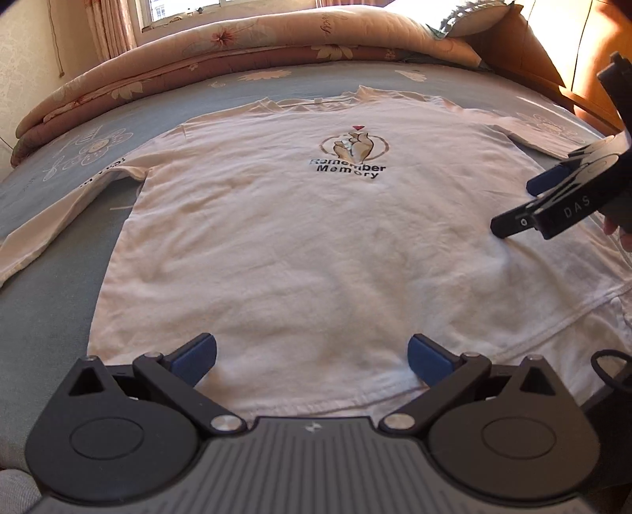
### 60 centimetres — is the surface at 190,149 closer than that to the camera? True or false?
true

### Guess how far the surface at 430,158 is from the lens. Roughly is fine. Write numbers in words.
twenty-eight centimetres

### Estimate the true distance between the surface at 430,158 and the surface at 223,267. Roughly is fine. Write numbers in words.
twenty-three centimetres

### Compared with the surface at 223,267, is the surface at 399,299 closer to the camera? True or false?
true

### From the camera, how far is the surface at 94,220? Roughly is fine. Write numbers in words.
twenty-five centimetres

